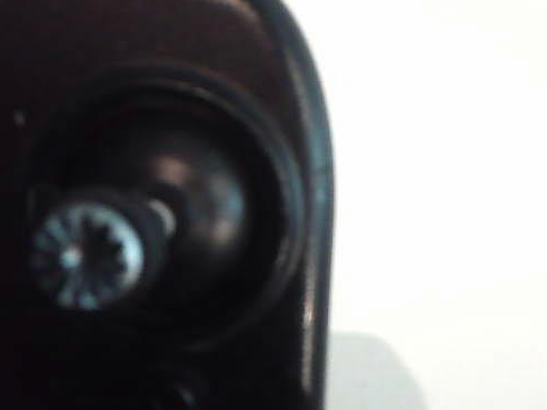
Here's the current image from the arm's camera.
**How far off is pixel (x=478, y=149) from whoever took this picture in millimetres? Answer in a sentence.**
The picture puts pixel (x=478, y=149) at a depth of 103mm.

**What depth would a depth sensor at the camera report for pixel (x=175, y=407) in millimetres? Answer in a sentence.**
From the lens, pixel (x=175, y=407) is about 60mm away.

**depth check: pixel (x=367, y=349) vs pixel (x=314, y=262), which is farther
Answer in a sentence.**
Between pixel (x=367, y=349) and pixel (x=314, y=262), the one lying at greater depth is pixel (x=367, y=349).

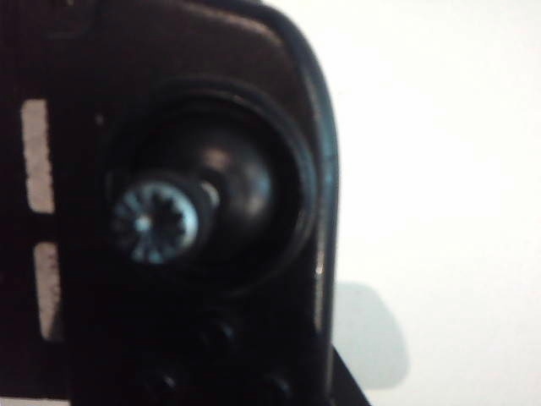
**How far off is pixel (x=247, y=351) from whoever took this picture in millimetres? Answer in a sentence.**
The picture puts pixel (x=247, y=351) at a depth of 64mm.

**What depth would a depth sensor at the camera report for pixel (x=361, y=201) in millimetres? Answer in a sentence.**
From the lens, pixel (x=361, y=201) is about 105mm away.

**depth check: pixel (x=103, y=276) vs pixel (x=517, y=106), which is farther
Answer in a sentence.**
Between pixel (x=103, y=276) and pixel (x=517, y=106), the one lying at greater depth is pixel (x=517, y=106).

